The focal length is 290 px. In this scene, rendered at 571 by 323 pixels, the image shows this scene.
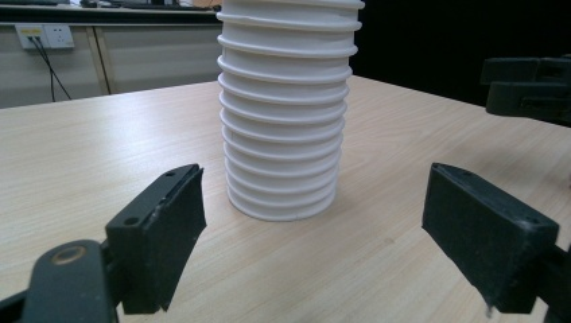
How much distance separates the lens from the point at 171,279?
0.076 metres

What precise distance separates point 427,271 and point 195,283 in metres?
0.132

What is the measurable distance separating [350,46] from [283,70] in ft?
0.152

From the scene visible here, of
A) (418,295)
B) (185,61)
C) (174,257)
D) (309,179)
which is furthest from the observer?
(185,61)

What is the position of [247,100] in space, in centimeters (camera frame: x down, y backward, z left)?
(-3.6, -17.3, 2.3)

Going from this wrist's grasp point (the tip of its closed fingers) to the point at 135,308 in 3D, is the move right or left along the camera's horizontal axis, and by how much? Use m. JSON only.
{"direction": "left", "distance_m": 0.046}

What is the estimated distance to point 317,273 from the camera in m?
0.166

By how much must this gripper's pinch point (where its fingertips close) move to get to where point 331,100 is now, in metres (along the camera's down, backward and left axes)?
(-0.044, -0.061, -0.018)

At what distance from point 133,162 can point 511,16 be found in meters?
0.730

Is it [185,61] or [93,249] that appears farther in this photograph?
[185,61]

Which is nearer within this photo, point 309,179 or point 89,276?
point 89,276

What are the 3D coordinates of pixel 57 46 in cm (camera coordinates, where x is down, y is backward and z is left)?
(-48.5, -121.8, 96.0)

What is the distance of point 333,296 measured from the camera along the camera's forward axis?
0.153 metres

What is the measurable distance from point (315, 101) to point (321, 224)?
0.086m

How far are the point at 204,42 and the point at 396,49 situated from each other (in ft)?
4.004

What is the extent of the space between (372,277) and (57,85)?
159.1 centimetres

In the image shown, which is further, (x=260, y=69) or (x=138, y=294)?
(x=260, y=69)

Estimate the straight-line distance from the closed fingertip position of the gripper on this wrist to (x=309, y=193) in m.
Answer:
0.087

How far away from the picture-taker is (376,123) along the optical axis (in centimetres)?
38.2

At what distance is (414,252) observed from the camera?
7.22 inches

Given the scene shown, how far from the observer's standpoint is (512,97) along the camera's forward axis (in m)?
0.202

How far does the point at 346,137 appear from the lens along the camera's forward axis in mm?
337

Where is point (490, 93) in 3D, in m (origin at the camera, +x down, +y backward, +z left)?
(-0.050, -0.211, -0.149)

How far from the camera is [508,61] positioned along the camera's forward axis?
258 mm

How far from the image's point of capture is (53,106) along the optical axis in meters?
0.389

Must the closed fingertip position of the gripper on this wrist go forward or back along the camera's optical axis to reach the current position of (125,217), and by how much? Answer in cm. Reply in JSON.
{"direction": "back", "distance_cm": 4.6}

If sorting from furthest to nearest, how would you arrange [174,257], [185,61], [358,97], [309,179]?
[185,61]
[358,97]
[309,179]
[174,257]
